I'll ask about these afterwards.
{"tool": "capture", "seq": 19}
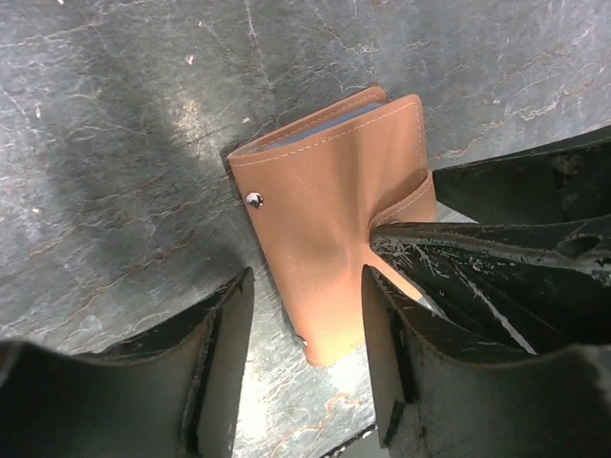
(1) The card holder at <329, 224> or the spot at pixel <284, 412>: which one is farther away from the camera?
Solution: The spot at pixel <284, 412>
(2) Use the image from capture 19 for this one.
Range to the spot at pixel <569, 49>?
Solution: 8.6 inches
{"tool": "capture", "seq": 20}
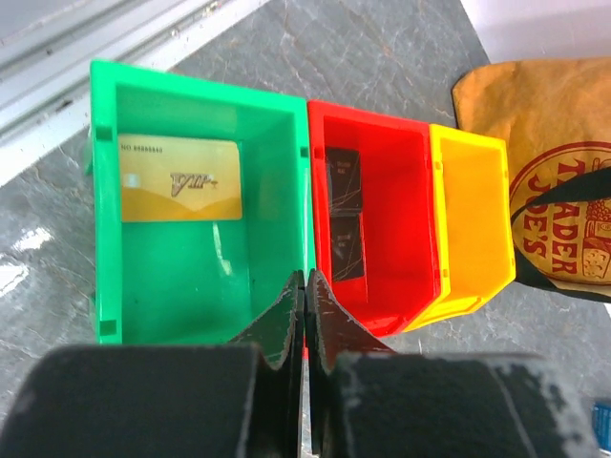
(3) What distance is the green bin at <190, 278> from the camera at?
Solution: 10.4 inches
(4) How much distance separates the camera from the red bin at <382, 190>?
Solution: 13.2 inches
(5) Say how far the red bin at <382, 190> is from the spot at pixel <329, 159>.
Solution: 2.2 inches
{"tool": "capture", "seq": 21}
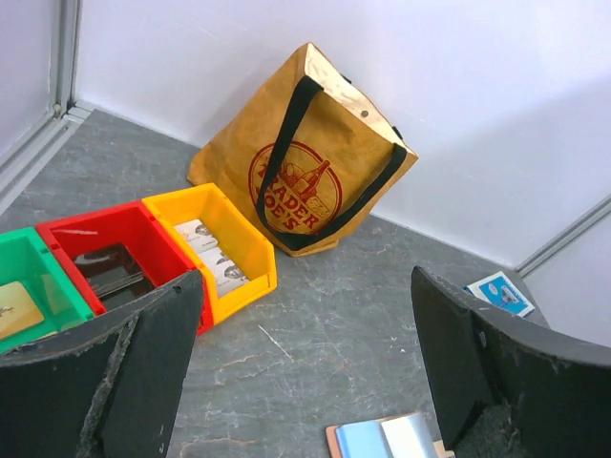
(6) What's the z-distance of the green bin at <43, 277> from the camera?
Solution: 15.1 inches
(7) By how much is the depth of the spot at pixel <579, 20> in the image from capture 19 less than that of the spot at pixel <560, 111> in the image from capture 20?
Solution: 6.5 inches
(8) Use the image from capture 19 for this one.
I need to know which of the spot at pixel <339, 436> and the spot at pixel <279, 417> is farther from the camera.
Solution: The spot at pixel <339, 436>
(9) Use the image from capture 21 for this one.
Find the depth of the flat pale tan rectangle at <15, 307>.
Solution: 15.1 inches
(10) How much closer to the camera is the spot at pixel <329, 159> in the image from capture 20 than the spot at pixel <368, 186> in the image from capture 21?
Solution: 8.8 inches
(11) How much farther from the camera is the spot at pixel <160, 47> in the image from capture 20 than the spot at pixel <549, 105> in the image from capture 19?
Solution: 1.6 inches
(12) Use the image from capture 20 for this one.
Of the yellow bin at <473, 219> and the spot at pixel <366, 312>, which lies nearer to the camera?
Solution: The spot at pixel <366, 312>
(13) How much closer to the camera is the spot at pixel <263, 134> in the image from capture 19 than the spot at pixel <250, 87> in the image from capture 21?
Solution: 22.3 inches
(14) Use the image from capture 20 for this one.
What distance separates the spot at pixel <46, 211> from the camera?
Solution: 8.7 inches
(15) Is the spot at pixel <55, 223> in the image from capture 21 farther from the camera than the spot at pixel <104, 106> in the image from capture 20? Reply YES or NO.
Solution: YES
